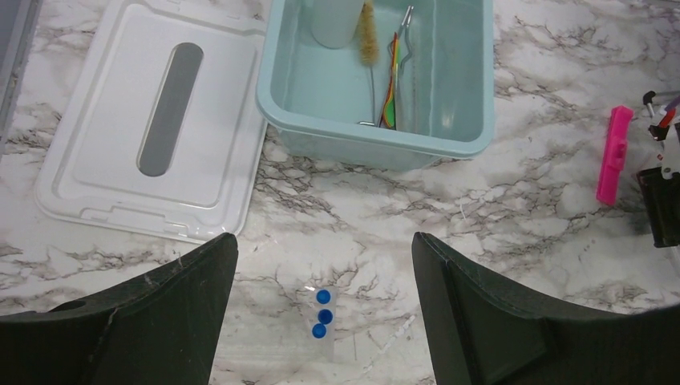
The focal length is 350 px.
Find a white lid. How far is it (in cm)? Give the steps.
Pixel: (131, 180)
Opposite edges: (71, 98), (262, 141)
Span in the image = sqrt((262 - 71)^2 + (141 - 98)^2) = 196 px
Physical span ≈ 21.2 cm
Depth = focal length * physical span / span in the image = 350 * 21.2 / 196 = 37.9 cm
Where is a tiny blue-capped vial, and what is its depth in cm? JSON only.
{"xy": [319, 329], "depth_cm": 31.4}
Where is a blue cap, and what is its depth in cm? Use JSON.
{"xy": [324, 294], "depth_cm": 31.5}
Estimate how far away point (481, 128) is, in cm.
31.5
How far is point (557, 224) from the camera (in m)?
0.47
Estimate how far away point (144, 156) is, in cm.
37.9
